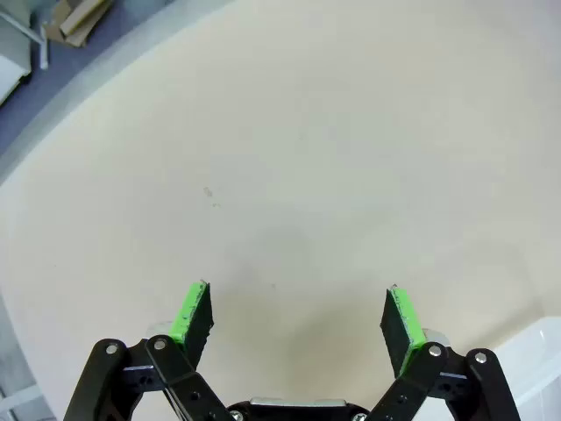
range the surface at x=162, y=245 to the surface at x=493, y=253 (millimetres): 274
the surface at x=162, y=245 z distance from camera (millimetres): 254
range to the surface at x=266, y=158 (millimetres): 249
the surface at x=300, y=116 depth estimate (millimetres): 249
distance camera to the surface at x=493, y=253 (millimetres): 215
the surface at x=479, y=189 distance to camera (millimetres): 222
